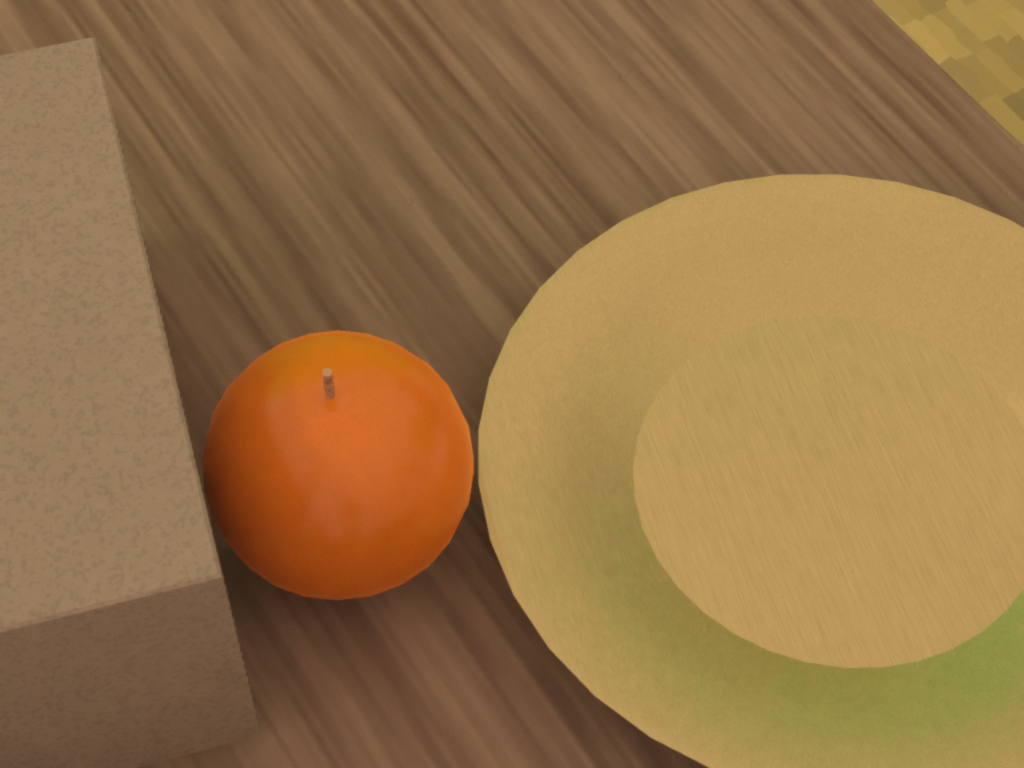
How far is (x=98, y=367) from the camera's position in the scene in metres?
0.448

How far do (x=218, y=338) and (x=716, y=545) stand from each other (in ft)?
0.519

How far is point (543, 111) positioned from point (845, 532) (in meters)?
0.177

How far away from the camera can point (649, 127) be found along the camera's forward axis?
1.989 feet

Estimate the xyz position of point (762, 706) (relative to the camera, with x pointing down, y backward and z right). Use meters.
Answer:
(0.081, -0.481, 0.063)

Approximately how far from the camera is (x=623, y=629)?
1.613ft

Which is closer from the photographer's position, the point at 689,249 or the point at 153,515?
the point at 153,515

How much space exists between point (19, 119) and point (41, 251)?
45 mm

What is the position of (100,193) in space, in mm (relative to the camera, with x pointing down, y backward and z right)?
(-48, -478, -103)

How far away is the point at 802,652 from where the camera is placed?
1.633 ft

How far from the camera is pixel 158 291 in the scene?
1.862ft

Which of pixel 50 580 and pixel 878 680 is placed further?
pixel 878 680

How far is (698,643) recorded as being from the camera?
494mm

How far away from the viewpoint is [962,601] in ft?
1.662

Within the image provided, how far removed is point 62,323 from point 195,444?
90mm

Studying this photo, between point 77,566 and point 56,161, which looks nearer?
point 77,566

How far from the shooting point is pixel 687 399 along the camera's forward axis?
542 mm

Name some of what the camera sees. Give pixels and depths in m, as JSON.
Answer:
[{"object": "plate", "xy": [777, 474], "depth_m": 0.528}]
